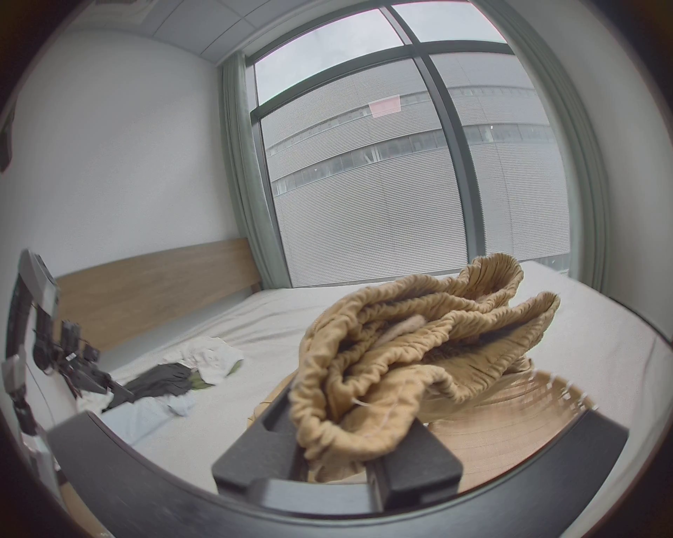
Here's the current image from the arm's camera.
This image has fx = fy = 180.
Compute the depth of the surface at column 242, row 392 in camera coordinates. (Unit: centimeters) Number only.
39
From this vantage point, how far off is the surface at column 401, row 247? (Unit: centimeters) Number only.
116
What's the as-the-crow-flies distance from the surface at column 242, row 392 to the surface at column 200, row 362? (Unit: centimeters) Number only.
23
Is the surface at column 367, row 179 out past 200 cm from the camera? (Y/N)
N
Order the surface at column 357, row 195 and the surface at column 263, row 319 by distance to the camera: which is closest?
surface at column 263, row 319
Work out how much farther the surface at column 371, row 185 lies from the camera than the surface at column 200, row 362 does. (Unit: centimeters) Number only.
66
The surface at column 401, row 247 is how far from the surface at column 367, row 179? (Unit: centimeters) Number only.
51
